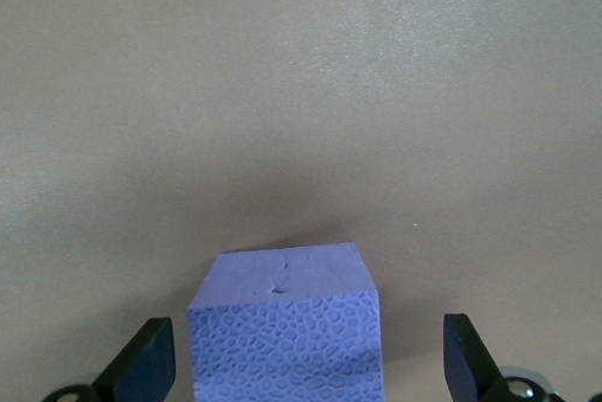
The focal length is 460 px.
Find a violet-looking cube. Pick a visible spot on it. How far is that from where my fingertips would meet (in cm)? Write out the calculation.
Where the fingertips would meet: pixel (309, 324), depth ≈ 16.4 cm
Violet-looking cube: pixel (285, 327), depth ≈ 14.4 cm
Ahead = object depth − fingertip depth = 14.4 − 16.4 = -2.0 cm
Right of the fingertips ≈ -0.6 cm
Down from the fingertips ≈ -0.6 cm
Distance = √(ahead² + right² + down²) = √((-2.0)² + (-0.6)² + (-0.6)²) = 2.2 cm
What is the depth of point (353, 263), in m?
0.17
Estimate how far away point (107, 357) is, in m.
0.20
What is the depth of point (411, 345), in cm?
20.8
